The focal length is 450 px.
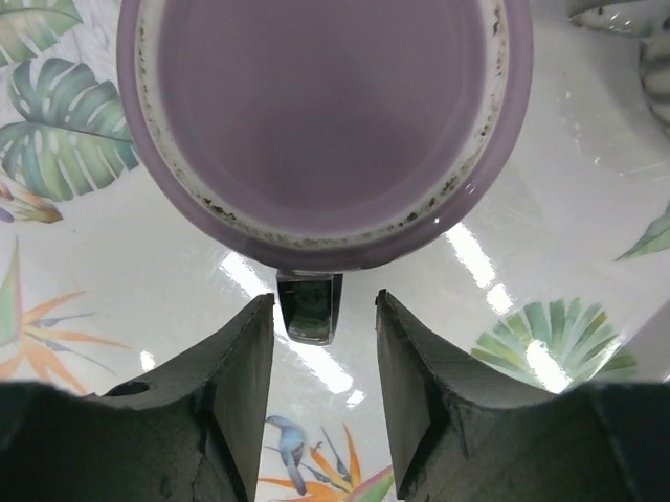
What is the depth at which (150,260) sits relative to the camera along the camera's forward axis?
7.41 inches

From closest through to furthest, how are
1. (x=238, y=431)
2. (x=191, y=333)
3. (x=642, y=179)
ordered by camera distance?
(x=238, y=431)
(x=642, y=179)
(x=191, y=333)

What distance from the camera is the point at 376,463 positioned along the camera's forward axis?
0.206 m

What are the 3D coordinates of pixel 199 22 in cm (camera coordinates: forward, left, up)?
(10.7, 3.2, 5.5)

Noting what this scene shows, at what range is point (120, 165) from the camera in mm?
179

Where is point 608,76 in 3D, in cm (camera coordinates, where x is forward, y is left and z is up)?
(16.2, -9.8, 6.2)

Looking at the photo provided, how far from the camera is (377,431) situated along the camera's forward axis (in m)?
0.202

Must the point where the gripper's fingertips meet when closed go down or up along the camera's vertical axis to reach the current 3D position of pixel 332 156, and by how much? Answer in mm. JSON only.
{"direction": "up", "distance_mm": 41}

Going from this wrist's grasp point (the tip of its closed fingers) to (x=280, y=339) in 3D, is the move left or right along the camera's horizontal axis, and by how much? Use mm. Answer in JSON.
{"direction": "left", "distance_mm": 20}

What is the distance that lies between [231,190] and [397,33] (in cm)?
5.5

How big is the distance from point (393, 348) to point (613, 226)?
0.120 metres

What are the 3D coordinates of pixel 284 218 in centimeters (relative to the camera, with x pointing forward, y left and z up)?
(11.6, 1.3, 0.8)

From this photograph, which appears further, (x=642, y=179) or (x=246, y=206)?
(x=642, y=179)

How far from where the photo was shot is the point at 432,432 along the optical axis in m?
0.067

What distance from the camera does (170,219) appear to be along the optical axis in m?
0.183

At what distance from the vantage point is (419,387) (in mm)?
78

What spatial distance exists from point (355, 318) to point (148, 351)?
3.68 inches

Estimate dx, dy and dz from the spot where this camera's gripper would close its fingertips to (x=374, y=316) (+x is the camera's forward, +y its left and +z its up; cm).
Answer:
(3.8, -2.0, -1.0)

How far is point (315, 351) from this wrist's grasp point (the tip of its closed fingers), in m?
0.051

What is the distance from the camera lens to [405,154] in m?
0.110

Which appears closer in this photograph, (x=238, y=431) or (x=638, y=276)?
(x=238, y=431)

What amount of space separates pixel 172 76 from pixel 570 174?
142 millimetres

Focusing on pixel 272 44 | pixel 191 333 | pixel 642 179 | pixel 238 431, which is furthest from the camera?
pixel 191 333

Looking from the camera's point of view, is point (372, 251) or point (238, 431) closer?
point (238, 431)

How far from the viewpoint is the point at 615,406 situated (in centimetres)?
3.3

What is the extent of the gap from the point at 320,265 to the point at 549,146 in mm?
106

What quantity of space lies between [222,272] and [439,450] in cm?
13.9
